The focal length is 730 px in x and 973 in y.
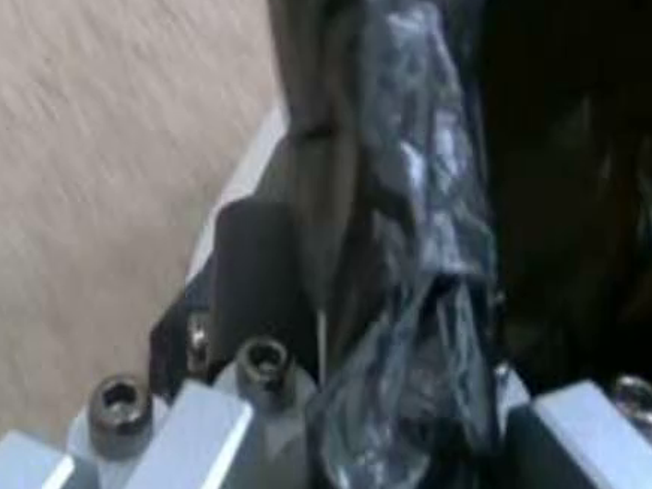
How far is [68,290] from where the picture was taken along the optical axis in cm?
31.6

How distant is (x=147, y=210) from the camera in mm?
336

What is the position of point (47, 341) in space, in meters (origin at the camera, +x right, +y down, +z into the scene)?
(-0.121, 0.032, 0.309)

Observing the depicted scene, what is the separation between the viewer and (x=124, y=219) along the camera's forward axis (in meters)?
0.331

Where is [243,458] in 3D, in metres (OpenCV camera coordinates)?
(-0.010, 0.018, 0.084)

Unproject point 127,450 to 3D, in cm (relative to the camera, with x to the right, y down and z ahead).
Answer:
(-2.5, 1.9, 9.0)

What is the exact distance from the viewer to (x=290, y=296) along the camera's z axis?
11.2cm

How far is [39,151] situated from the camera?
0.322 m

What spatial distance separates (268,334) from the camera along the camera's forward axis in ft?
0.354

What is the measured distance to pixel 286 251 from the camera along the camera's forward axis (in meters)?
0.116

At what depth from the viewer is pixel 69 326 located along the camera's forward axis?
314 mm

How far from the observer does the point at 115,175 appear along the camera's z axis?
13.12 inches
